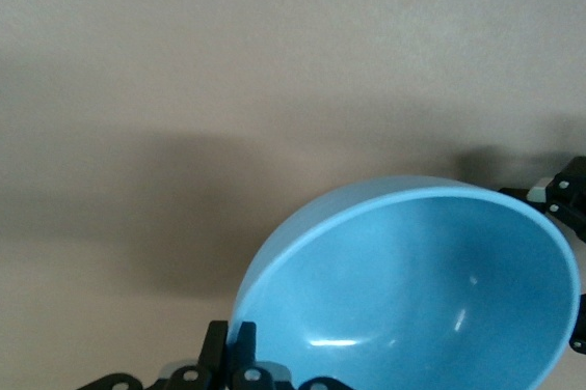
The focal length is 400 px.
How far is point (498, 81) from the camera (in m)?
0.292
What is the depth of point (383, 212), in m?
0.177
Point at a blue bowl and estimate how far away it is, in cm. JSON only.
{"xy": [425, 291], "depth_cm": 19.1}
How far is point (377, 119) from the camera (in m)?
0.294
